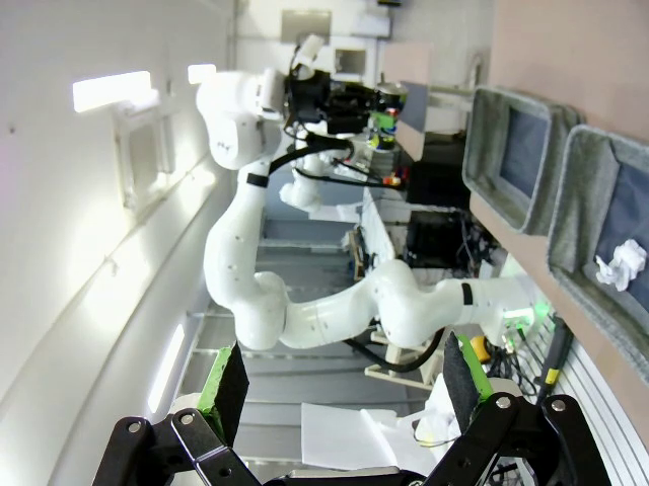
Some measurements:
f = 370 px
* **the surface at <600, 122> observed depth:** 41.9 cm
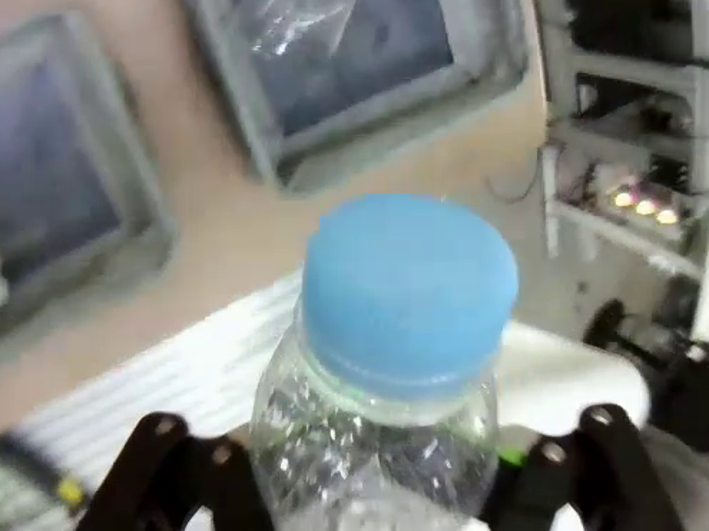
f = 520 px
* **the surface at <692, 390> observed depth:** 210.6 cm
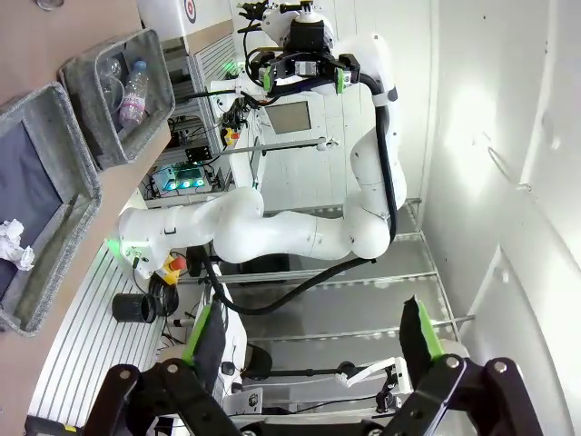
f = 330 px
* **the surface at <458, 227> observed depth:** 293.1 cm
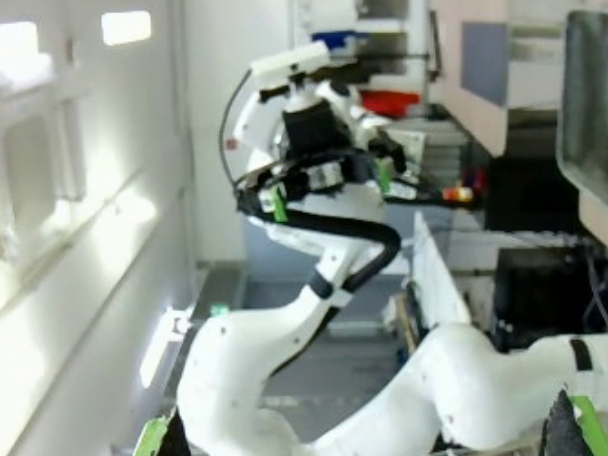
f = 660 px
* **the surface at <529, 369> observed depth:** 82.2 cm
